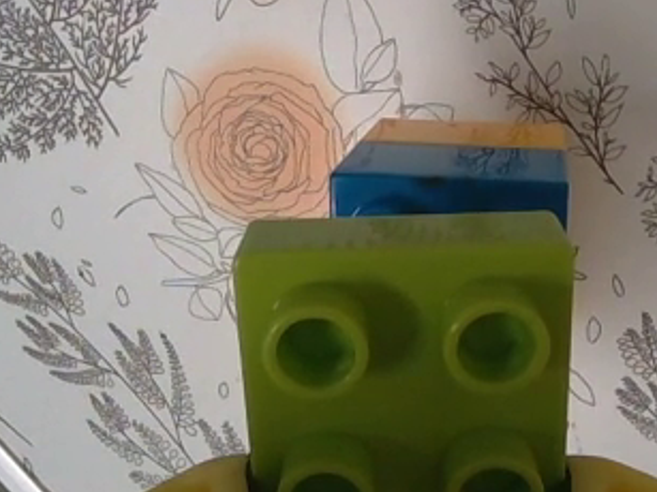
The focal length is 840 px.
- depth at pixel (219, 48): 19 cm.
- nearer item, the green lego brick near (407, 383) vs pixel (540, 58): The green lego brick near (407, 383).
- depth to pixel (596, 236): 18 cm.
- depth of pixel (31, 135): 21 cm.
- pixel (613, 330) depth from viewpoint: 19 cm.
